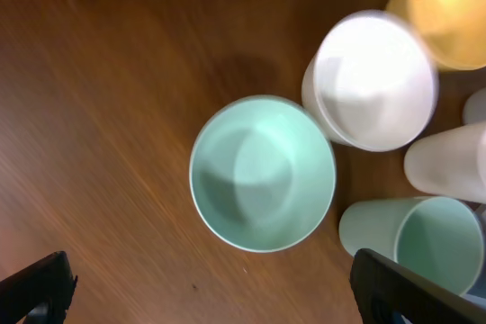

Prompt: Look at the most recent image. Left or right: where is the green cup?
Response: right

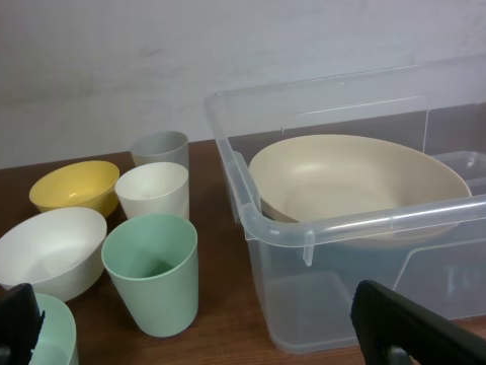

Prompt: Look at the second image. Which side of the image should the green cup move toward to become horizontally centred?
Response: right

